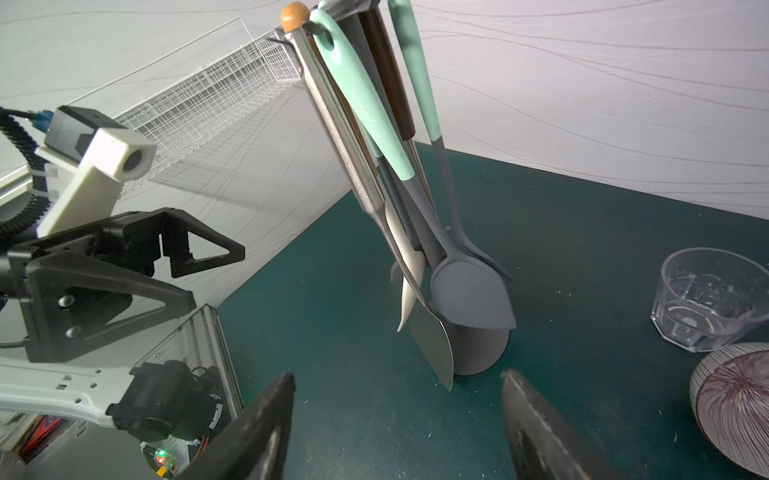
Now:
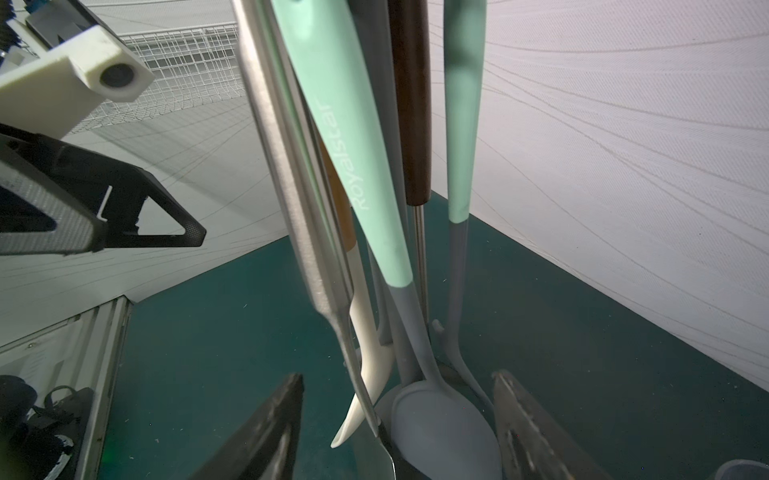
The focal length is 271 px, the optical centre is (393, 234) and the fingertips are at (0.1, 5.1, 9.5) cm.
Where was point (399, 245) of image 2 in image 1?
[402, 154]
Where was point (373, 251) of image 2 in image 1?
[390, 161]
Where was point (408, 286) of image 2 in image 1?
[413, 178]
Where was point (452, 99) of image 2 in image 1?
[410, 65]
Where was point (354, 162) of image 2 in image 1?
[370, 113]
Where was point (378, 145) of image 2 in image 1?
[377, 100]
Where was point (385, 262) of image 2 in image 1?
[396, 165]
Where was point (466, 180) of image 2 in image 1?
[431, 110]
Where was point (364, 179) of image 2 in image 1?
[376, 120]
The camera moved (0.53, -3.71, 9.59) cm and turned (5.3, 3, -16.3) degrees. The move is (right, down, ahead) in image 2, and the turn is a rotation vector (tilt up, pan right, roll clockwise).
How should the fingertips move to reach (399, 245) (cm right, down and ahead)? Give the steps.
Same point in image 1: (402, 154)
Lens distortion: small, but non-square pixels can throw off triangulation
Depth by eye ≈ 9.9 cm
Right of the camera = (x − centre x) × depth / focal length = (399 − 393) × 9.9 / 271 = 0.2 cm
Down from the camera = (y − centre y) × depth / focal length = (245 − 234) × 9.9 / 271 = 0.4 cm
From the fingertips = (right, down, depth) − fingertips = (0.2, 0.4, 9.9) − (0.1, 5.1, 9.5) = (0.1, -4.7, 0.4) cm
Would the fingertips close on that exact spot? no
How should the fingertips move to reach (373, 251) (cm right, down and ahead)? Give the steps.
Same point in image 1: (390, 161)
Lens distortion: small, but non-square pixels can throw off triangulation
Depth by eye ≈ 9.9 cm
Right of the camera = (x − centre x) × depth / focal length = (373 − 393) × 9.9 / 271 = -0.7 cm
Down from the camera = (y − centre y) × depth / focal length = (251 − 234) × 9.9 / 271 = 0.6 cm
From the fingertips = (right, down, depth) − fingertips = (-0.7, 0.6, 9.9) − (0.1, 5.1, 9.5) = (-0.8, -4.5, 0.4) cm
Would the fingertips close on that exact spot? no
